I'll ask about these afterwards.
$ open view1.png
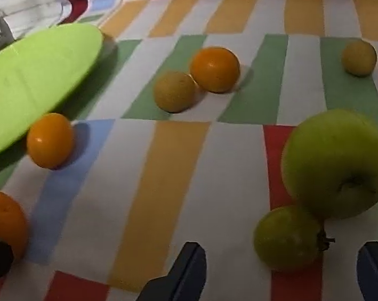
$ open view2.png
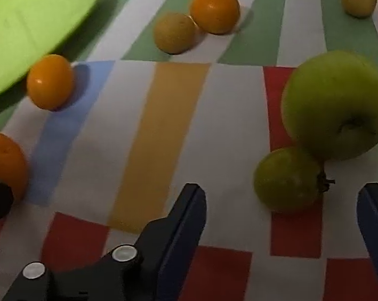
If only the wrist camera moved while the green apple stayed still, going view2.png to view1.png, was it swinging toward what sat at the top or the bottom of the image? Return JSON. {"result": "the top"}
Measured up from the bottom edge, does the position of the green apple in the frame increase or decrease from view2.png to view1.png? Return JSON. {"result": "decrease"}
